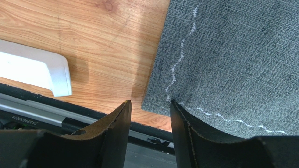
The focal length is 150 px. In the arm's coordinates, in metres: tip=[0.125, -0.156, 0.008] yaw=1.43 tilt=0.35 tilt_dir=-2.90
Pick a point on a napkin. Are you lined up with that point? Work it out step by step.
Napkin: at (228, 60)
Spot straight below the gripper: (152, 100)
Error right in the image ≈ 0.062 m
Error up in the image ≈ 0.049 m
Image right, in the arm's axes = (cos(yaw), sin(yaw)) = (cos(1.43), sin(1.43)) = (0.140, 0.990)
Image up, in the arm's axes = (-sin(yaw), cos(yaw)) = (-0.990, 0.140)
Move = error right × image right + error up × image up = 0.062 × (0.140, 0.990) + 0.049 × (-0.990, 0.140) = (-0.040, 0.068) m
Target = tip + move = (0.125, -0.156) + (-0.040, 0.068) = (0.085, -0.088) m
Distance to move = √((-0.040)² + 0.068²) = 0.079 m
Lined up (within 0.02 m)? 0.079 ≥ 0.02, so no
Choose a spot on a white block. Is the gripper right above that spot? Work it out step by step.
White block: at (35, 70)
Spot straight below the gripper: (152, 100)
Error right in the image ≈ -0.097 m
Error up in the image ≈ 0.038 m
Image right, in the arm's axes = (cos(yaw), sin(yaw)) = (cos(1.43), sin(1.43)) = (0.140, 0.990)
Image up, in the arm's axes = (-sin(yaw), cos(yaw)) = (-0.990, 0.140)
Move = error right × image right + error up × image up = -0.097 × (0.140, 0.990) + 0.038 × (-0.990, 0.140) = (-0.051, -0.091) m
Target = tip + move = (0.125, -0.156) + (-0.051, -0.091) = (0.074, -0.247) m
Distance to move = √((-0.051)² + (-0.091)²) = 0.104 m
Lined up (within 0.02 m)? 0.104 ≥ 0.02, so no
